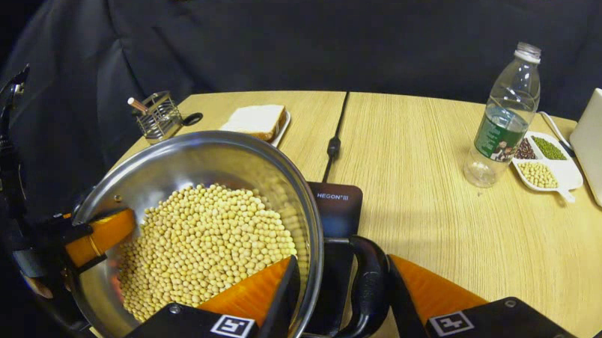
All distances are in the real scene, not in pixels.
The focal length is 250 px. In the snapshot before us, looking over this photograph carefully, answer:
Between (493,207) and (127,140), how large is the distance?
1.073 m

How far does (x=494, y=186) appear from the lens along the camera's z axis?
0.268 meters

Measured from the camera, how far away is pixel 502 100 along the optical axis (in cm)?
18.5

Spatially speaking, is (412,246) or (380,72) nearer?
(412,246)

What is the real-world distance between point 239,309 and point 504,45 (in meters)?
0.659

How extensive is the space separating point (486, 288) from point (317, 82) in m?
0.590

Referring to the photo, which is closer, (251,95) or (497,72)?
(497,72)

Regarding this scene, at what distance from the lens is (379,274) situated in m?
0.113

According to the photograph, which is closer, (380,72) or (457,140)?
(457,140)

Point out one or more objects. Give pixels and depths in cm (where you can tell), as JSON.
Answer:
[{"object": "black induction cooktop", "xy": [335, 200]}, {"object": "water bottle", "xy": [506, 114]}, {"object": "worktop", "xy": [424, 211], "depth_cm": 26.9}, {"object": "divided dish", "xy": [545, 161]}]

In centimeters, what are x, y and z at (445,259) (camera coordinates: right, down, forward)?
(15.3, 11.0, 21.5)

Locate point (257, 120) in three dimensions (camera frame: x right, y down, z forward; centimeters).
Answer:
(-7.6, -9.5, 41.1)

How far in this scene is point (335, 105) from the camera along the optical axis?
0.490 meters

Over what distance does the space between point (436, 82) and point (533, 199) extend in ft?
1.250

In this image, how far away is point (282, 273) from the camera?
119 mm

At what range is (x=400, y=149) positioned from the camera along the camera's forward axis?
1.181ft

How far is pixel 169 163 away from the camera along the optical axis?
237mm

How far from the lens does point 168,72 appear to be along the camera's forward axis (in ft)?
2.173
